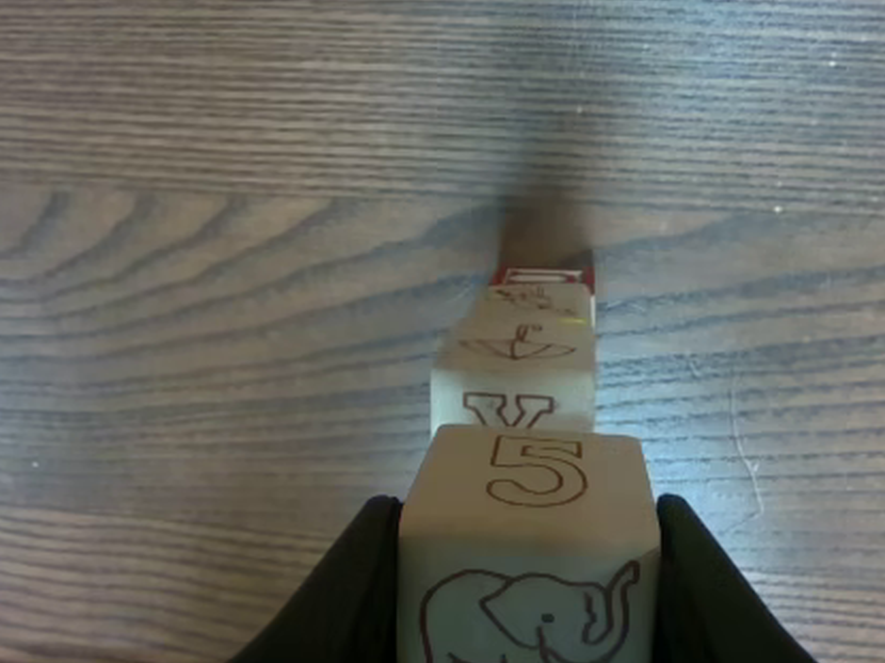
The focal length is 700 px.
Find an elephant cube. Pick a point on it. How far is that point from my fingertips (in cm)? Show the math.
Where the fingertips would meet: pixel (501, 538), depth ≈ 9.5 cm
Elephant cube: pixel (532, 536), depth ≈ 8.0 cm
Forward = object depth - fingertip depth = 8.0 - 9.5 = -1.5 cm
Right of the fingertips ≈ 0.4 cm
Down from the fingertips ≈ -0.6 cm
Distance = √(forward² + right² + down²) = √((-1.5)² + 0.4² + (-0.6)²) = 1.7 cm
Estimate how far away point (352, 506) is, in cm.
24.2
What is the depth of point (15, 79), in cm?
21.4
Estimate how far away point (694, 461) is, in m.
0.223
